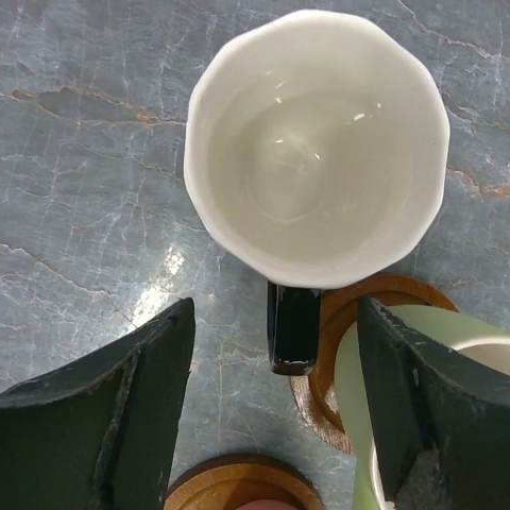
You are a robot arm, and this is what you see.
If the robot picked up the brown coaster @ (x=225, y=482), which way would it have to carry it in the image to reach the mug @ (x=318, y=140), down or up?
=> up
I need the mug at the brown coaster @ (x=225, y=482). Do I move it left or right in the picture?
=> left
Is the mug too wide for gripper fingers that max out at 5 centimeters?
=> yes
